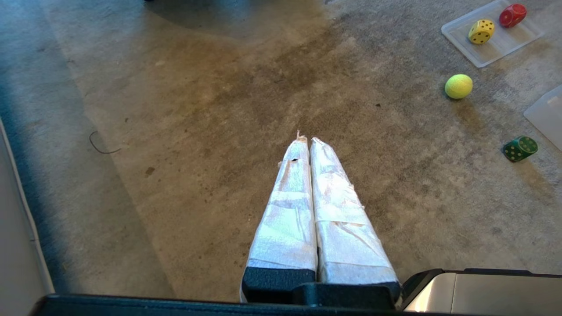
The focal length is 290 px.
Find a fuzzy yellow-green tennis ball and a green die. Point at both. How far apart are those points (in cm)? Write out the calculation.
Fuzzy yellow-green tennis ball: at (459, 82), depth ~ 75.6 cm
Green die: at (521, 147), depth ~ 69.3 cm
Offset across the image ~ 21.1 cm
Depth offset = 75.6 - 69.3 = 6.3 cm
Straight-line distance = sqrt(offset across the image**2 + depth offset**2) = sqrt(21.1**2 + 6.3**2) = 22.0 cm
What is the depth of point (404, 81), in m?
0.823
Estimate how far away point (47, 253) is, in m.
0.651
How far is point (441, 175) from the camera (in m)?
0.719
